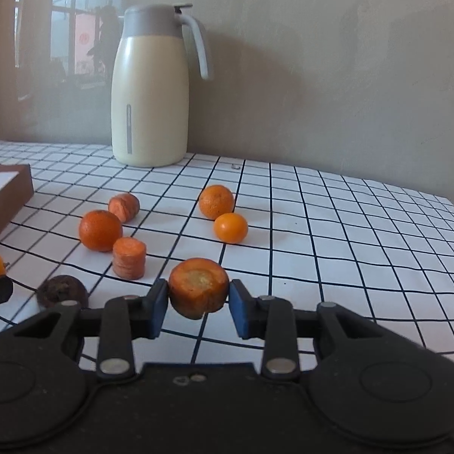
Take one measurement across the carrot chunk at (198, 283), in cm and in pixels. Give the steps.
Real span: about 3.0 cm
Endpoints: (198, 258), (198, 319)
Span in the image = 319 - 258 = 61 px
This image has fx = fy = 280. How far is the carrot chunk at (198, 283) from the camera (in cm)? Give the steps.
Depth = focal length * real span / span in the image = 280 * 3.0 / 61 = 13.8 cm
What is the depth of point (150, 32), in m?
0.36
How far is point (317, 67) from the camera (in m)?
0.43
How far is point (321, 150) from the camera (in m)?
0.50
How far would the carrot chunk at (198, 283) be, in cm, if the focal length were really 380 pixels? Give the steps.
Depth = focal length * real span / span in the image = 380 * 3.0 / 61 = 18.7 cm
